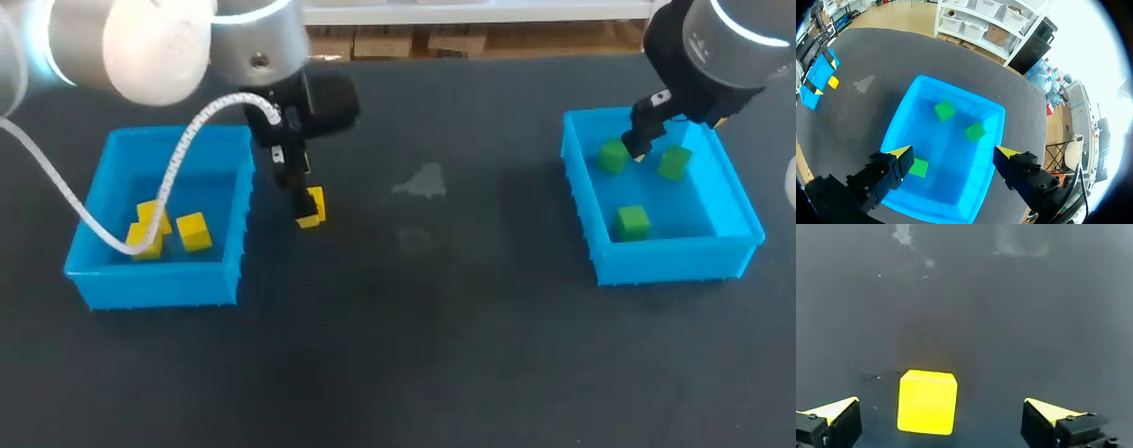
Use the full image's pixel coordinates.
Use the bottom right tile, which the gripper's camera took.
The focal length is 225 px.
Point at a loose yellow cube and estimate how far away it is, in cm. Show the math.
Position in the image: (927, 403)
Edge pixels: (897, 400), (956, 405)
Size in pixels = √((956 - 897)² + (405 - 400)²) = 59 px
Physical size ≈ 3.1 cm
Depth = focal length × physical size / size in pixels = 225 × 3.1 / 59 = 11.8 cm
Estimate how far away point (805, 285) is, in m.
0.15
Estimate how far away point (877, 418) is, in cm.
13.9
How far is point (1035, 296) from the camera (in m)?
0.15
